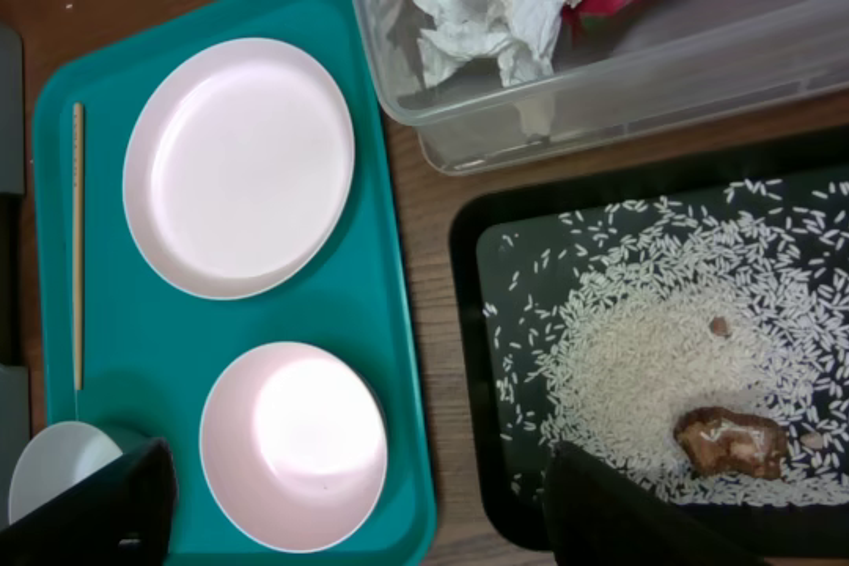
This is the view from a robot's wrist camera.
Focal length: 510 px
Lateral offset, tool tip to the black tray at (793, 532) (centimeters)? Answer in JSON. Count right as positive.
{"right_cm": 21.5}
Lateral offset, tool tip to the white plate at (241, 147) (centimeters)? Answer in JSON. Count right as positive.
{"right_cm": -8.7}
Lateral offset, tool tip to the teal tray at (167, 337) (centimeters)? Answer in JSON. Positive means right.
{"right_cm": -14.6}
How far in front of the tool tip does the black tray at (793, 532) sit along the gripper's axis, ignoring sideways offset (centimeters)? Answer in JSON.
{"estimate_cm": 10.6}
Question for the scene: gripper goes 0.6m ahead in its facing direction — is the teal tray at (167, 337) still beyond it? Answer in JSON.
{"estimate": false}
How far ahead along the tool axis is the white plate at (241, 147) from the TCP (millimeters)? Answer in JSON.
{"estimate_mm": 307}
